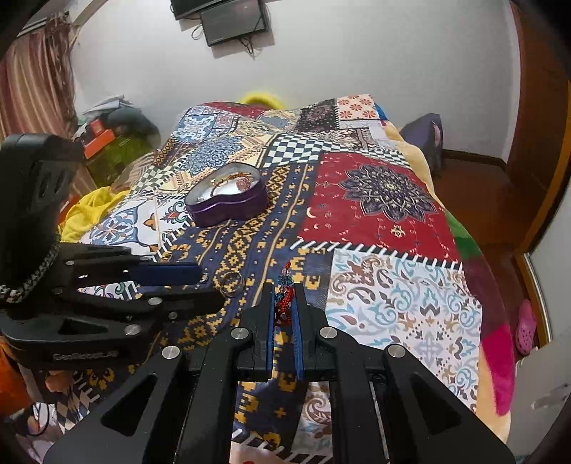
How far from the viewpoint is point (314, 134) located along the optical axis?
58.6cm

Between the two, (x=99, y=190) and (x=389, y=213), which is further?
(x=99, y=190)

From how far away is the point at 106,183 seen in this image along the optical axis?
1.40 m

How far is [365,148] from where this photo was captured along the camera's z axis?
1.316 ft

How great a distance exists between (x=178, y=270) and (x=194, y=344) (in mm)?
58

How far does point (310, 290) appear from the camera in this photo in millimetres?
153

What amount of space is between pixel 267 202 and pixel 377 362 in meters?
0.21

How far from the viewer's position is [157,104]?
1.33 metres

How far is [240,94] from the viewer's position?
1.27 m

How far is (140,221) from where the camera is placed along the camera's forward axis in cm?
27.0

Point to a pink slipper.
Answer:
(526, 332)

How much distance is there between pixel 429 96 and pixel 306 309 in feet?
5.46

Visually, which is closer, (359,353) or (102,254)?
(359,353)

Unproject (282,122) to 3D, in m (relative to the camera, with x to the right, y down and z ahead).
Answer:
(0.013, -0.390, 0.685)

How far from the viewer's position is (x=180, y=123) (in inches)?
24.54

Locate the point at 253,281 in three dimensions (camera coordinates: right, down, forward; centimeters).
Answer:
(-2.0, 3.6, 17.4)

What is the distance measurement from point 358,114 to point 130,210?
25.90 inches

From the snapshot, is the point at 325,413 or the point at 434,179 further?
the point at 434,179
